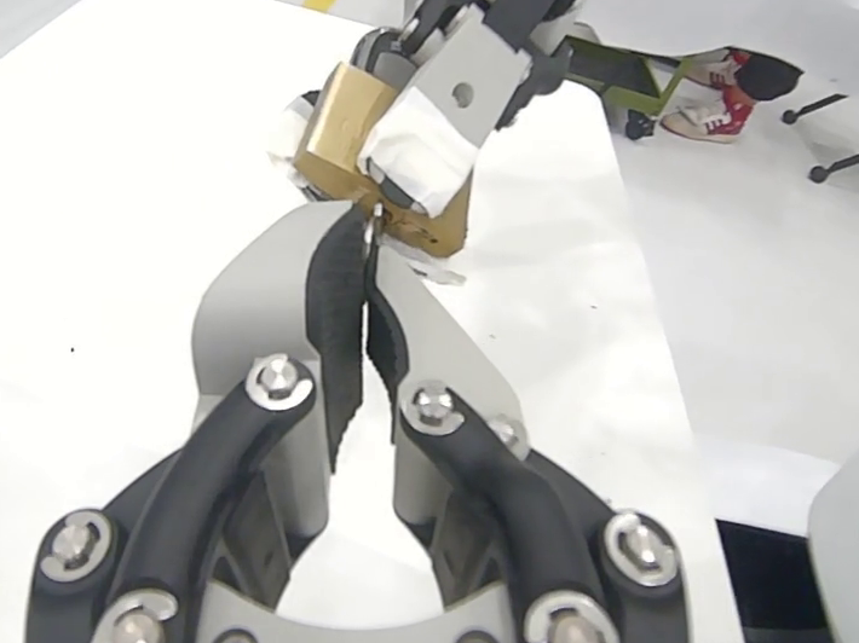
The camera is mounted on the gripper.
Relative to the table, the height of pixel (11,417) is 0.0 in.
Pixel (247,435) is 8.7 in above the table.
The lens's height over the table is 11.7 in.
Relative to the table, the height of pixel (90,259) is 0.0 in.
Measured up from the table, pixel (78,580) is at 8.5 in.
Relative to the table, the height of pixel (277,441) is 8.7 in.
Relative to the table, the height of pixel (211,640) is 8.8 in.
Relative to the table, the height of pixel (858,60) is 7.7 in.
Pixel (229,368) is 8.4 in above the table.
